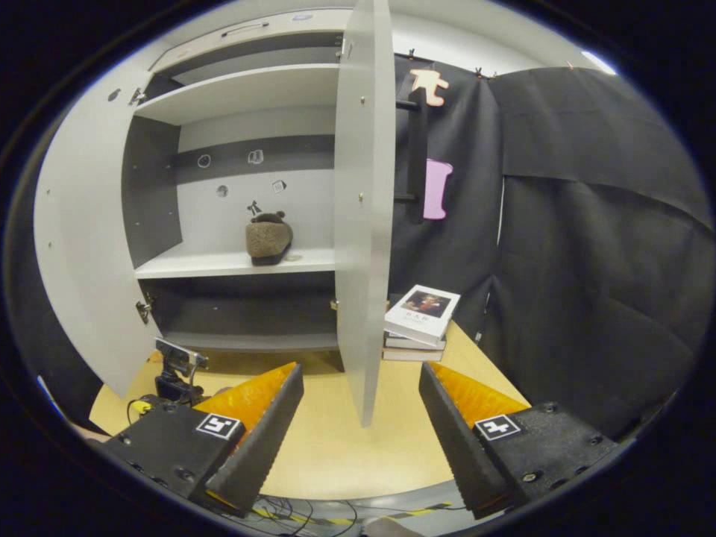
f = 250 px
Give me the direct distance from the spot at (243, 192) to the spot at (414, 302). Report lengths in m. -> 0.671 metres
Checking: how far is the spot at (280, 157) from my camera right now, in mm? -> 592 millimetres
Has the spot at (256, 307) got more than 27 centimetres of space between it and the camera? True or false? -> true
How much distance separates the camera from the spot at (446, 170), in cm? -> 91.5 centimetres
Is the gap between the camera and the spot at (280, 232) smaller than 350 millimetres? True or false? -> false
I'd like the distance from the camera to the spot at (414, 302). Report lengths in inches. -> 30.6 inches
